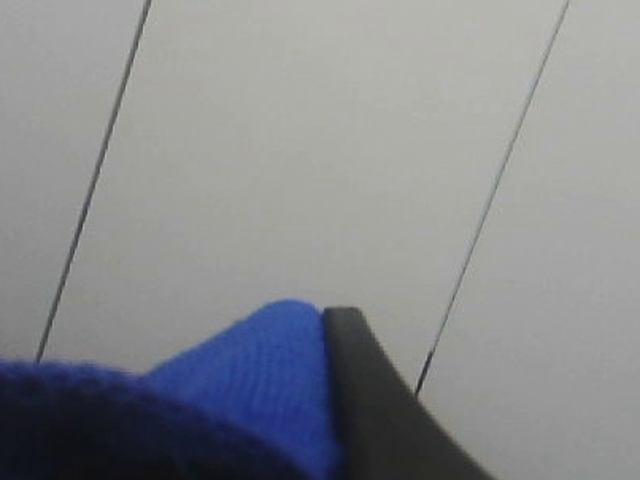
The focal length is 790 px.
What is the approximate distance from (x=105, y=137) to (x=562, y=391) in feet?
1.398

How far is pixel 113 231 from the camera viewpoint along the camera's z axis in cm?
69.3

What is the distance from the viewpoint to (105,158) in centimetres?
66.7

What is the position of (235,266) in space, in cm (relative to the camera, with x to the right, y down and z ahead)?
(-7.2, 2.2, 68.2)

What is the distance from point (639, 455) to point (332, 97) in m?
0.368

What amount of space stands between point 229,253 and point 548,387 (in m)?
0.281

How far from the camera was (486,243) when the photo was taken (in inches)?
24.77

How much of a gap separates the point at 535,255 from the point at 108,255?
1.190 ft

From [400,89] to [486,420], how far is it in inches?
11.02

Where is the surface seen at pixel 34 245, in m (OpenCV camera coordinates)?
(-0.258, 0.005, 0.721)

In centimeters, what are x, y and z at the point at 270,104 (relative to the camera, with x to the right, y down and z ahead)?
(-3.9, -10.8, 62.2)

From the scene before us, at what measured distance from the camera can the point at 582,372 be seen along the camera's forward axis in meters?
0.644

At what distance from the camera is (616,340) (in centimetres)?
63.3

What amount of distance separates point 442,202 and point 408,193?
27 mm

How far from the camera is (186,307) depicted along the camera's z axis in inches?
27.59

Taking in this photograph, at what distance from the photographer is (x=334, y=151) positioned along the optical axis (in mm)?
627

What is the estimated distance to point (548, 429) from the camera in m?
0.662

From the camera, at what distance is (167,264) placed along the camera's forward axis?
695 millimetres
